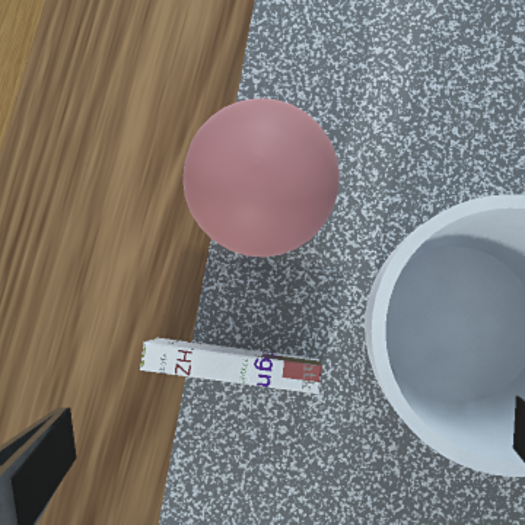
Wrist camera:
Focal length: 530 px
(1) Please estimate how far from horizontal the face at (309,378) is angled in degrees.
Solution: 0°
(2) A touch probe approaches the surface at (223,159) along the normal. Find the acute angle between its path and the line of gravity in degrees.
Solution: 23°
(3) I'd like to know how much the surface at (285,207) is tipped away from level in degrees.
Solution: 37°
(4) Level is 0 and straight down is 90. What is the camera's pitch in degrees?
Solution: 86°
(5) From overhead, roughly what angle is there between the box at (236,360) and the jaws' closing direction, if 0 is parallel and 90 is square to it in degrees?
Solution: 9°
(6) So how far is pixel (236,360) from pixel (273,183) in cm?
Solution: 8 cm
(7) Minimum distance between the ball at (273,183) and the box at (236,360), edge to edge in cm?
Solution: 4 cm
